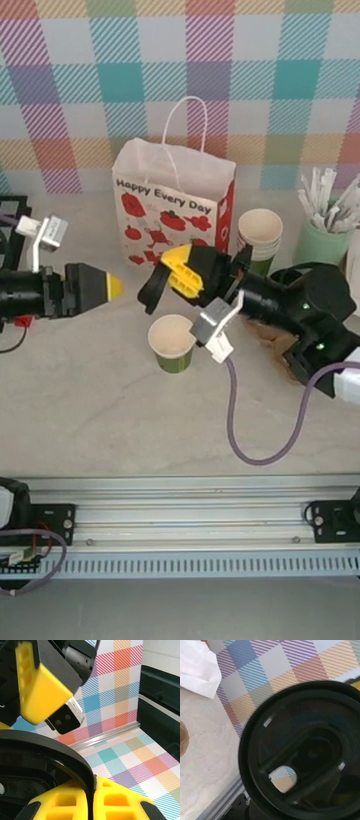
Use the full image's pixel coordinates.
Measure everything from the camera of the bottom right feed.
The distance from the camera to the round black plastic lid at [320, 755] is 14.1cm.
The distance from the camera to the surface at [221, 799] is 62.9cm.
The distance from the camera to the surface at [195, 665] is 67.5cm.
The distance from the camera to the surface at [279, 711] is 13.8cm.
The distance from the camera to the surface at [247, 677] is 84.0cm.
The distance from the camera to the surface at [223, 642] is 82.7cm.
